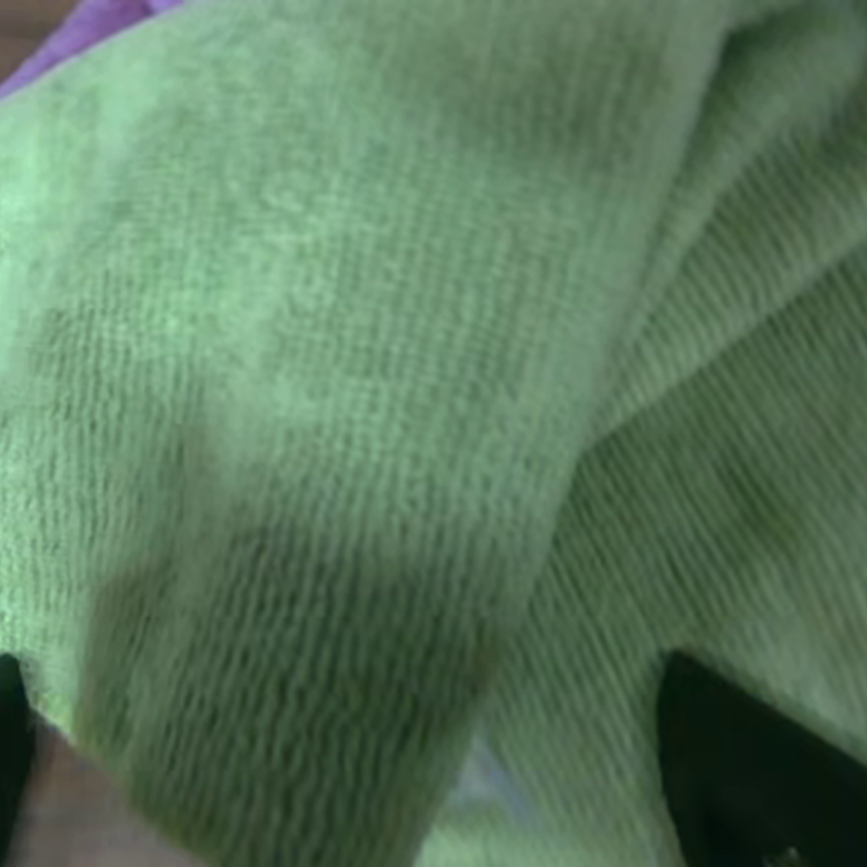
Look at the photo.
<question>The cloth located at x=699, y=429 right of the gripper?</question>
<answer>Yes</answer>
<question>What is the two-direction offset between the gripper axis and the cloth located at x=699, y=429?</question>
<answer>Right 5.3cm, up 2.5cm</answer>
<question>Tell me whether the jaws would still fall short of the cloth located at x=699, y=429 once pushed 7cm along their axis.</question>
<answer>No</answer>
